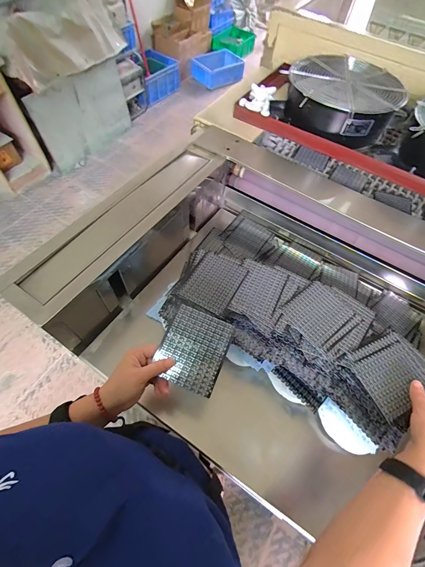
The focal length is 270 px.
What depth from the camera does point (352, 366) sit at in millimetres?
488

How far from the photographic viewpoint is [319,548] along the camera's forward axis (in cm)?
33.2

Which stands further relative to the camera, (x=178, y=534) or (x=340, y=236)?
(x=340, y=236)

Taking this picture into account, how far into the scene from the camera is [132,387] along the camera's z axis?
389 millimetres

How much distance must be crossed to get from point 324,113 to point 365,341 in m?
0.640

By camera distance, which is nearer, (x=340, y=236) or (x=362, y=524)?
(x=362, y=524)

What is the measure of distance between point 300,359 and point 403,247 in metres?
0.418

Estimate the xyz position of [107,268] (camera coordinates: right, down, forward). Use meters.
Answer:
(-0.210, -0.031, 0.544)

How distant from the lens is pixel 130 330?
0.748 m

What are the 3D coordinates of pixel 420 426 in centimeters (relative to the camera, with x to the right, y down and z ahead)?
(30.2, 20.8, 39.5)

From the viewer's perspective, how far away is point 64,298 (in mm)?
493

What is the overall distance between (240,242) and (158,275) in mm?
259

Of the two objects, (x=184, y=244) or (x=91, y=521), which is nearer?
(x=91, y=521)

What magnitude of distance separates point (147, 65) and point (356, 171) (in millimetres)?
2143

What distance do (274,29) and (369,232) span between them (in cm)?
74.9

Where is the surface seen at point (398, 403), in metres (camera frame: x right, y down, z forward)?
(0.312, 0.200, 0.456)

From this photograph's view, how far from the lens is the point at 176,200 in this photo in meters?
0.654

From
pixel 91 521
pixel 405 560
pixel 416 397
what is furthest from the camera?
pixel 416 397

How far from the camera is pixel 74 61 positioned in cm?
141.3

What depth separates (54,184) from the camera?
2.123 meters

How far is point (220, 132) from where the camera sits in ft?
2.443

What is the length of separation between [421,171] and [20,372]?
6.166 ft

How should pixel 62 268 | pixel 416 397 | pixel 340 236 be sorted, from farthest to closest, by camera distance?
pixel 340 236, pixel 62 268, pixel 416 397
